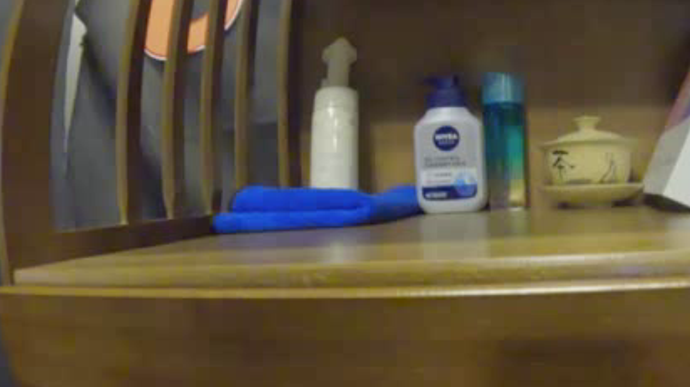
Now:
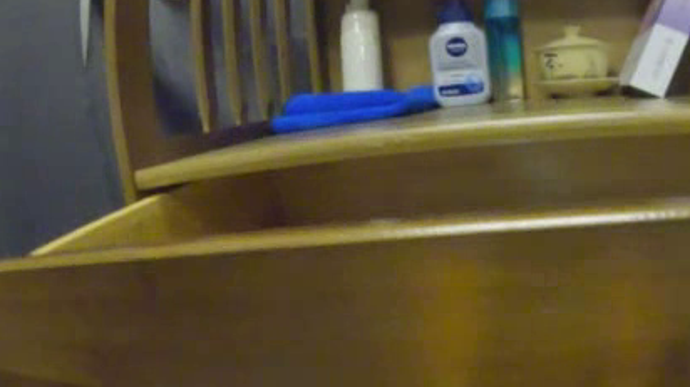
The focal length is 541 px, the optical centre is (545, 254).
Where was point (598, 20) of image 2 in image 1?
[618, 110]
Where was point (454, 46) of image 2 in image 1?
[443, 137]
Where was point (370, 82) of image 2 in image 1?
[341, 178]
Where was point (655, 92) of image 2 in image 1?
out of view
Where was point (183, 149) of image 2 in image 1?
[89, 247]
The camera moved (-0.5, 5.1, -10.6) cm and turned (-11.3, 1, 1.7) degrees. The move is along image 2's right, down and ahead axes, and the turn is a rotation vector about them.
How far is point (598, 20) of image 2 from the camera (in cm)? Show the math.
In image 1: (618, 110)
Lens distortion: too large to triangulate
Estimated depth: about 55.5 cm
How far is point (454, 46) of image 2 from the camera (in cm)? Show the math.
In image 1: (443, 137)
Lens distortion: too large to triangulate
Estimated depth: about 52.6 cm
